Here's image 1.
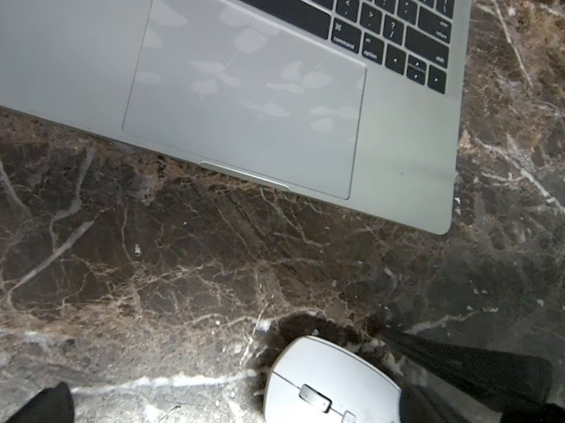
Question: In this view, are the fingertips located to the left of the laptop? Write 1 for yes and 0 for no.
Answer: 1

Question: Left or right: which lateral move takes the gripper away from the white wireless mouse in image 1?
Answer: left

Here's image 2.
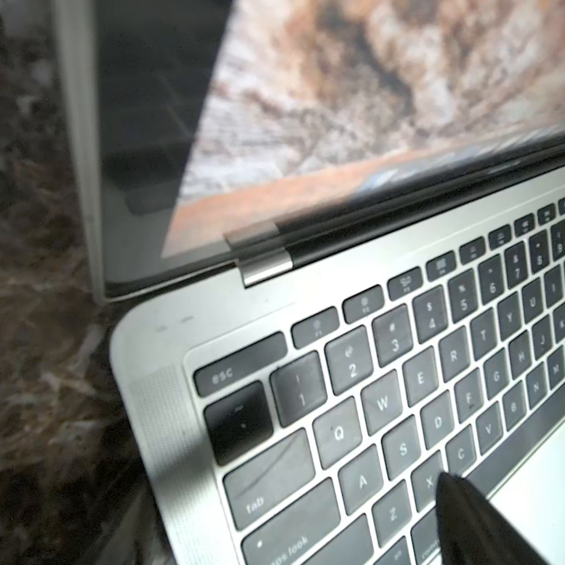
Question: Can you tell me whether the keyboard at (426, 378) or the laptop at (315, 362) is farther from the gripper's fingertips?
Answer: the keyboard

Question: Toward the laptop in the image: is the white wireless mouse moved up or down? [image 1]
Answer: up

